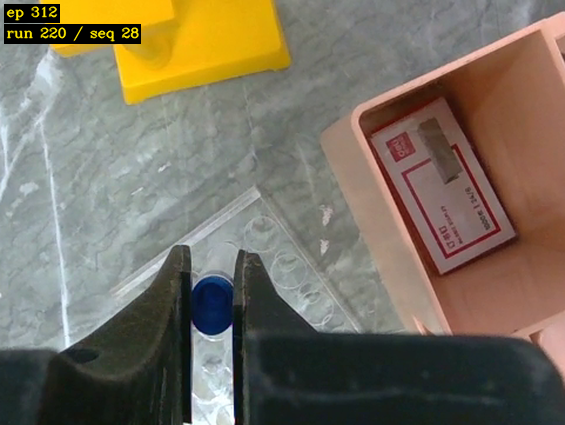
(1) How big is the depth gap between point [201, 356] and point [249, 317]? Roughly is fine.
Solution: 151 mm
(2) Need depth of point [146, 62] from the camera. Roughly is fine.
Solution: 214 mm
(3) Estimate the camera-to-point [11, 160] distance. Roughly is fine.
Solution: 235 mm
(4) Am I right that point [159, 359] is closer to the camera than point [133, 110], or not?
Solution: yes
